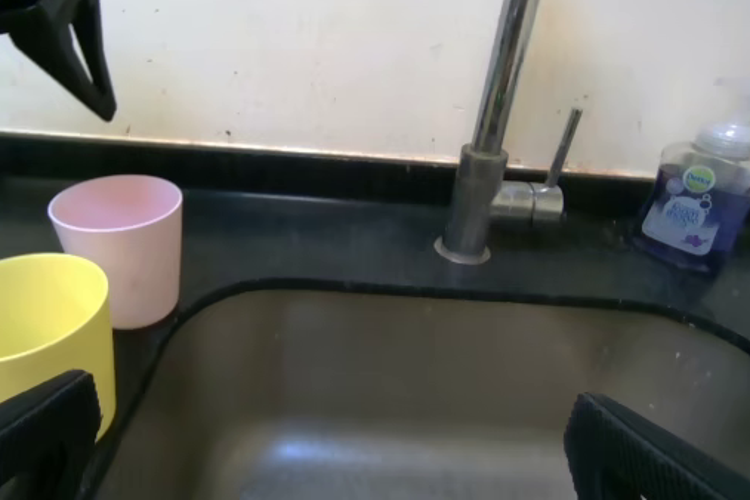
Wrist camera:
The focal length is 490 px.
Prompt: Please, the length of the pink cup at (x=116, y=213)? Roughly is fine.
Response: 10 centimeters

Prompt: I'm curious how wide the pink cup at (x=116, y=213) is. Roughly is fine.
Response: 6 centimeters

Prompt: I'd like to know which is nearer the camera: the soap bottle or the yellow cup at (x=11, y=324).
Response: the yellow cup

Prompt: If I'm looking through this camera, how far away is the faucet? Roughly is fine.
Response: 39 centimeters

Prompt: Can you measure the yellow cup at (x=11, y=324) to the pink cup at (x=116, y=213)? Roughly is fine.
Response: 10 centimeters

